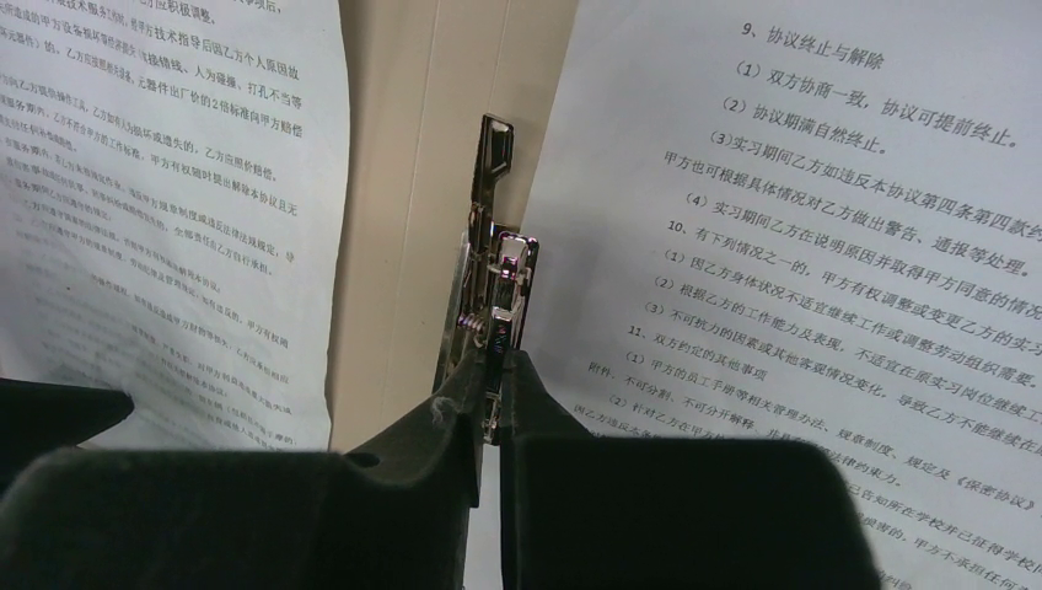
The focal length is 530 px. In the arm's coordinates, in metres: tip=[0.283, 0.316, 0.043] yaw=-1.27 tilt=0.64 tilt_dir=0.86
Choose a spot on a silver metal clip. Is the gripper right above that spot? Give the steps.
Silver metal clip: at (504, 263)
Where the gripper would land: (522, 333)
Error right in the picture ~ -0.002 m
Error up in the picture ~ 0.025 m
Picture right, in the arm's axes = (cos(yaw), sin(yaw)) = (cos(-1.27), sin(-1.27)) = (0.296, -0.955)
Picture up, in the arm's axes = (-sin(yaw), cos(yaw)) = (0.955, 0.296)
Move = error right * picture right + error up * picture up = -0.002 * (0.296, -0.955) + 0.025 * (0.955, 0.296) = (0.023, 0.009) m
New position = tip + move = (0.283, 0.316) + (0.023, 0.009) = (0.306, 0.325) m
Distance to move = sqrt(0.023**2 + 0.009**2) = 0.025 m
Lined up (within 0.02 m)? 0.025 >= 0.02, so no
